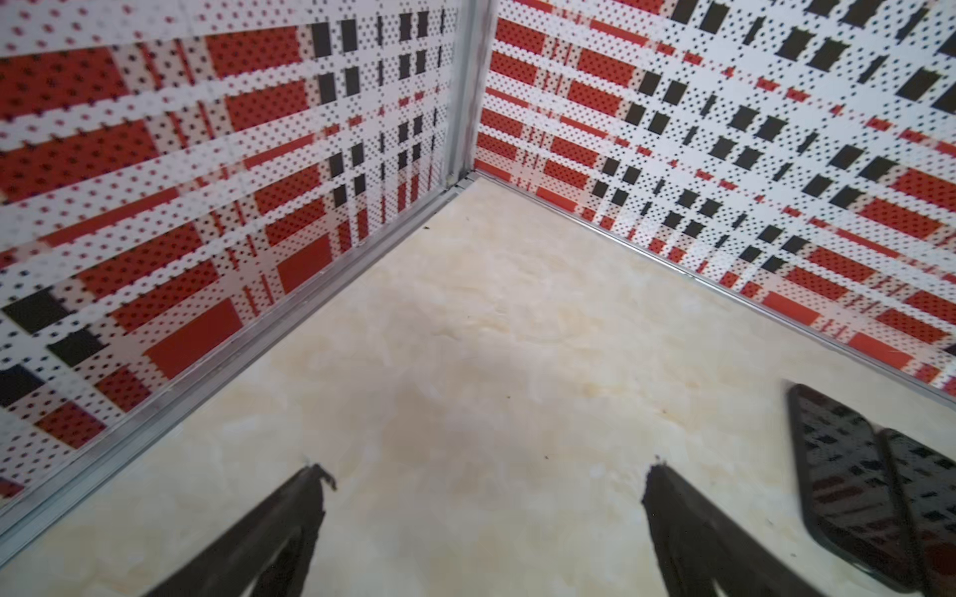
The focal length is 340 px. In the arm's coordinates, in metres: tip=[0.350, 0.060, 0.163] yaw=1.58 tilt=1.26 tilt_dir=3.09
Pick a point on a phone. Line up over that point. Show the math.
Phone: at (854, 521)
Going straight down, the gripper lands at: (429, 578)
Offset right in the picture ≈ 0.335 m
Offset up in the picture ≈ 0.038 m
Picture right, in the arm's axes = (cos(yaw), sin(yaw)) = (cos(1.58), sin(1.58)) = (-0.009, 1.000)
Picture up, in the arm's axes = (-sin(yaw), cos(yaw)) = (-1.000, -0.009)
Move = offset right * picture right + offset up * picture up = 0.335 * (-0.009, 1.000) + 0.038 * (-1.000, -0.009) = (-0.041, 0.335) m
Target = tip + move = (0.350, 0.060) + (-0.041, 0.335) = (0.309, 0.395) m
Distance to move = sqrt((-0.041)^2 + 0.335^2) = 0.337 m
Lined up to begin with (within 0.02 m)? 0.337 >= 0.02, so no
